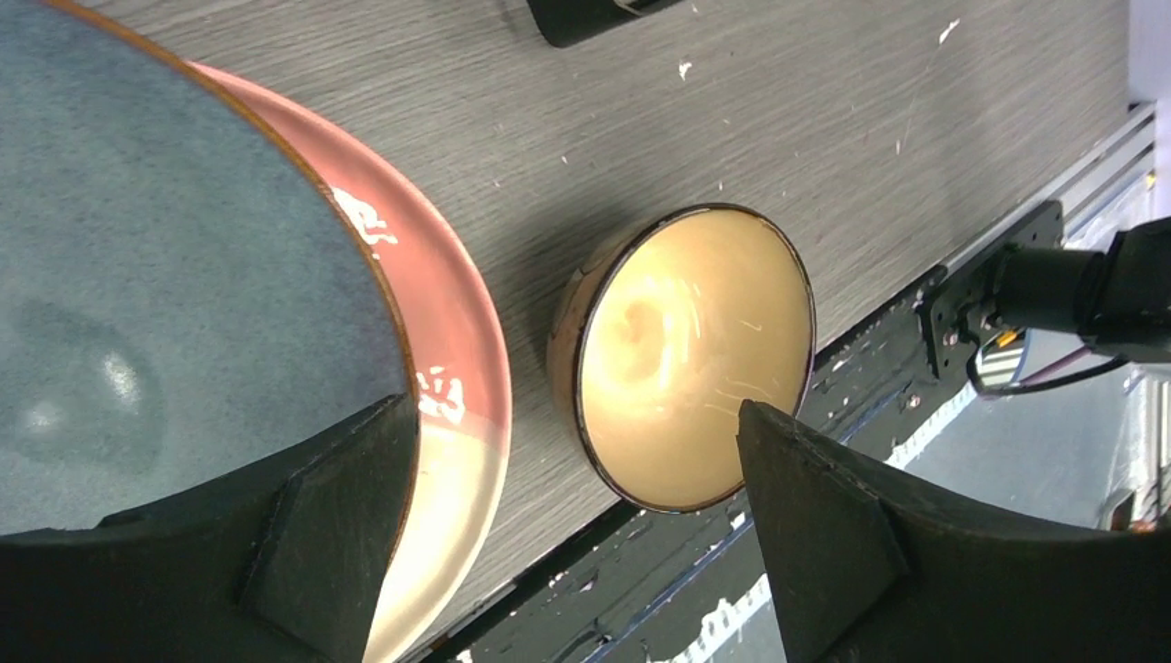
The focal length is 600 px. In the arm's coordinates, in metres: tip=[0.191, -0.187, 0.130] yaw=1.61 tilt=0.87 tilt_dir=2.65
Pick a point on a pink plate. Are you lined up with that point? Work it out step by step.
Pink plate: pixel (437, 283)
Where the gripper would land if lowered vertically: (482, 364)
Gap right in the image ≈ -0.014 m
Gap up in the image ≈ 0.028 m
Image right, in the arm's axes = (cos(yaw), sin(yaw)) = (cos(1.61), sin(1.61)) = (-0.039, 0.999)
Image up, in the arm's axes = (-sin(yaw), cos(yaw)) = (-0.999, -0.039)
Move = gap right × image right + gap up × image up = -0.014 × (-0.039, 0.999) + 0.028 × (-0.999, -0.039) = (-0.027, -0.015) m
Goal = tip + move = (0.191, -0.187) + (-0.027, -0.015) = (0.164, -0.202) m
Length of the move = √((-0.027)² + (-0.015)²) = 0.031 m
Lined up (within 0.02 m)? 0.031 ≥ 0.02, so no
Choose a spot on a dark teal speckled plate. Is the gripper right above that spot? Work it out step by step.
Dark teal speckled plate: pixel (200, 334)
Where the gripper would land if lowered vertically: (482, 364)
Gap right in the image ≈ -0.079 m
Gap up in the image ≈ 0.016 m
Image right, in the arm's axes = (cos(yaw), sin(yaw)) = (cos(1.61), sin(1.61)) = (-0.039, 0.999)
Image up, in the arm's axes = (-sin(yaw), cos(yaw)) = (-0.999, -0.039)
Move = gap right × image right + gap up × image up = -0.079 × (-0.039, 0.999) + 0.016 × (-0.999, -0.039) = (-0.013, -0.080) m
Goal = tip + move = (0.191, -0.187) + (-0.013, -0.080) = (0.178, -0.267) m
Length of the move = √((-0.013)² + (-0.080)²) = 0.081 m
Lined up (within 0.02 m)? 0.081 ≥ 0.02, so no
